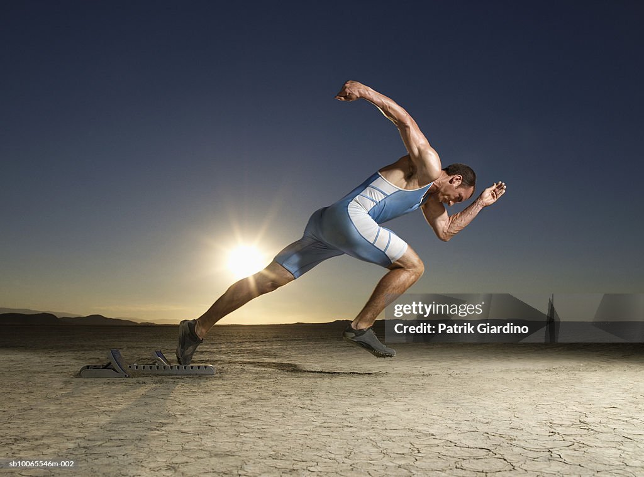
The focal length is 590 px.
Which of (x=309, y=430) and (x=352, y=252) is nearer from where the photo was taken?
(x=309, y=430)

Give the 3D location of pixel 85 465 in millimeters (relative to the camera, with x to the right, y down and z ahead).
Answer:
(-958, 921, 2381)

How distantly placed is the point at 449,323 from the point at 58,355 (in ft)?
41.1

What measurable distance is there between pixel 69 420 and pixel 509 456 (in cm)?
235

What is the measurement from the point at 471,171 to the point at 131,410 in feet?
9.16

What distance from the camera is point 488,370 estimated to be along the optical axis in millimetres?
6590

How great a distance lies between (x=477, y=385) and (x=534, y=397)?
75cm

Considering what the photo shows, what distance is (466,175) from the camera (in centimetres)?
417

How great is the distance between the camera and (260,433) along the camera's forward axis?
9.87 feet

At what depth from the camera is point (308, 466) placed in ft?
7.85

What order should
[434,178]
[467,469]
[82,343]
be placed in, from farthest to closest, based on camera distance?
[82,343] → [434,178] → [467,469]

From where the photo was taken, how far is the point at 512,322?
26219mm

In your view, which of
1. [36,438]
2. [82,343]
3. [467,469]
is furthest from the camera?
[82,343]

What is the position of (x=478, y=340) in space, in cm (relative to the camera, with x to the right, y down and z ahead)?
(349, 228, 1305)

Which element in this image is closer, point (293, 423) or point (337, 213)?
point (293, 423)

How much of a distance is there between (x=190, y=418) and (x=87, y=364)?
4013 millimetres

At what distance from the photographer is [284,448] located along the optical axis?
8.81 ft

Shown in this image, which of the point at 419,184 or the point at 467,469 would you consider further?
the point at 419,184

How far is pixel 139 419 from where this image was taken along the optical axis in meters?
3.35

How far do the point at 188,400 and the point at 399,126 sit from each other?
2.35 m

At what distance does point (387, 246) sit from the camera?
13.2ft

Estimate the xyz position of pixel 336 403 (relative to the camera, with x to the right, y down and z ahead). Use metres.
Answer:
(0.10, 1.12, 3.99)

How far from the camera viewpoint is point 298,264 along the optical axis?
450 centimetres
